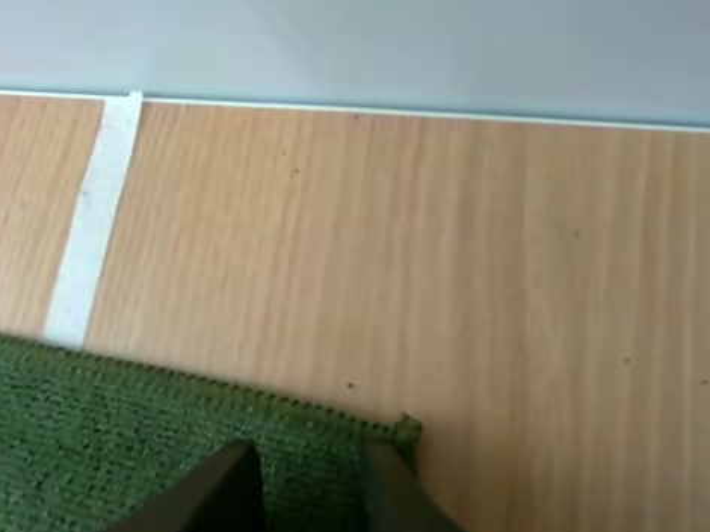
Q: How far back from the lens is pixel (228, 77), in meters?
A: Close to 0.147 meters.
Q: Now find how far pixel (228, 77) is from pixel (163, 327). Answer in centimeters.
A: About 6.3 centimeters.
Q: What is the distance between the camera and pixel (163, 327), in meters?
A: About 0.142 meters from the camera.
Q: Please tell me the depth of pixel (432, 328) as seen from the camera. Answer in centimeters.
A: Roughly 12.7 centimeters.
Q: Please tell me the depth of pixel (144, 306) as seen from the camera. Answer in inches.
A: That's 5.7 inches.
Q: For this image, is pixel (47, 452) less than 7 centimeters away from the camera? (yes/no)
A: no
